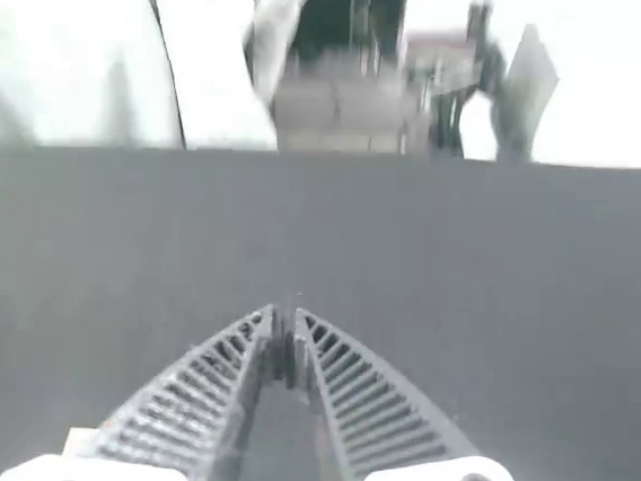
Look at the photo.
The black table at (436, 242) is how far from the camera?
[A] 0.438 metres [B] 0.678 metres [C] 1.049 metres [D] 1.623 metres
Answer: [A] 0.438 metres
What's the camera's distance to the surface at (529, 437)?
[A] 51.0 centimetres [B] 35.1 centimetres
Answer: [B] 35.1 centimetres
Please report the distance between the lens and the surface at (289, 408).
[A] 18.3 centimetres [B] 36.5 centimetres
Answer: [B] 36.5 centimetres
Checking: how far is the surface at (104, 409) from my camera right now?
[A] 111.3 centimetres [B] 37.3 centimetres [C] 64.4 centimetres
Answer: [B] 37.3 centimetres
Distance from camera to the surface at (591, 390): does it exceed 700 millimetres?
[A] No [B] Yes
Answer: [A] No
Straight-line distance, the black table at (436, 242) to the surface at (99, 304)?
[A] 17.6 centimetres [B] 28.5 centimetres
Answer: [B] 28.5 centimetres
